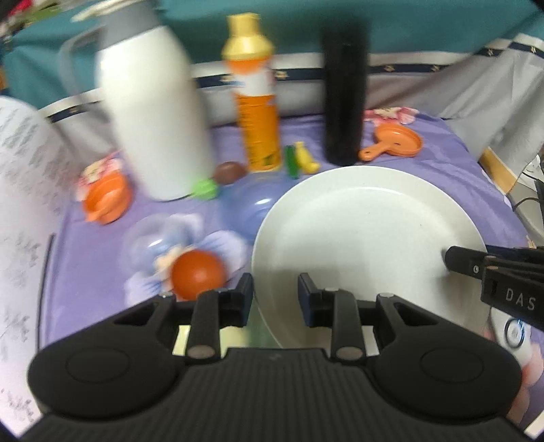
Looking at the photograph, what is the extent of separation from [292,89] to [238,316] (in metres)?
0.386

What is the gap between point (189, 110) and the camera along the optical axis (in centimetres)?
31.0

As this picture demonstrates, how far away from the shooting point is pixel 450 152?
39.1cm

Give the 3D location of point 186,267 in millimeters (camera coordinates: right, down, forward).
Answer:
(-98, 55, 268)

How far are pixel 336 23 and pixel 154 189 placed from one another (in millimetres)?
348

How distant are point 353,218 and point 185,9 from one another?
340 mm

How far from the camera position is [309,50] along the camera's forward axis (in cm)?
32.4

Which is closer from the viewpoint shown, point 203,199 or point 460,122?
point 203,199

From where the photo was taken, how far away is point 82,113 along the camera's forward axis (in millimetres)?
392

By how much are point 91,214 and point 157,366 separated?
0.387 meters

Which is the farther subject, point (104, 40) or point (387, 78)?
point (387, 78)

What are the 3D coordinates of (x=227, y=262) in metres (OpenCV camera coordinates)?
(-0.056, 0.055, 0.301)

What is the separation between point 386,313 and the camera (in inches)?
3.11

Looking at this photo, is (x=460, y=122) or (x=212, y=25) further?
(x=460, y=122)

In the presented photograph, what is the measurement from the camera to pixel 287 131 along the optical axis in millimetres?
448

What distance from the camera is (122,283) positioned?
0.953 ft

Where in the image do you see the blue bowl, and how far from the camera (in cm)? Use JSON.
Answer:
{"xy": [248, 210], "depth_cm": 34.8}

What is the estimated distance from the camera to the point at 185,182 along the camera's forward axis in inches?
14.29
